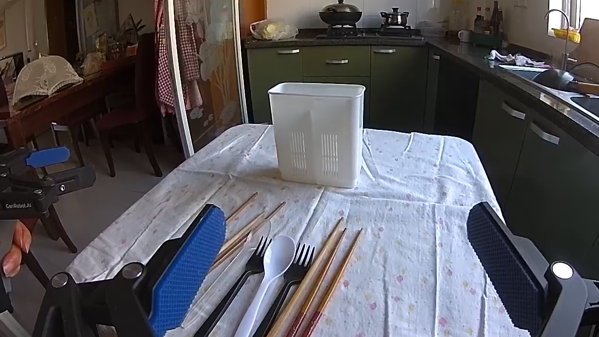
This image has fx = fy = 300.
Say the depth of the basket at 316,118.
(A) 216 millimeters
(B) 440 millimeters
(B) 440 millimeters
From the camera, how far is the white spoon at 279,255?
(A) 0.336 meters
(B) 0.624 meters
(A) 0.336 meters
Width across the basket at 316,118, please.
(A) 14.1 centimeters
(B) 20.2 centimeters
(A) 14.1 centimeters
